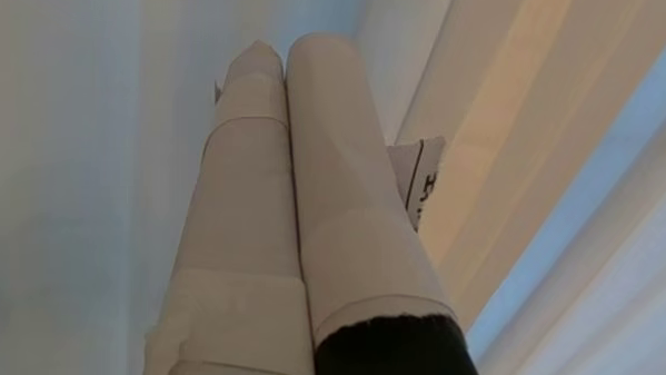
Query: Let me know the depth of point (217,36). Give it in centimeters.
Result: 49.3 cm
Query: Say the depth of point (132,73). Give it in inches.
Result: 20.3 in
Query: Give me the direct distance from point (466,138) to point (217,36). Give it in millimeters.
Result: 203 mm
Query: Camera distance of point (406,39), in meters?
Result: 0.501 m
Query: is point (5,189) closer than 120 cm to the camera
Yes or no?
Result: yes
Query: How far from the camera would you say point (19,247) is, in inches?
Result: 25.4 in
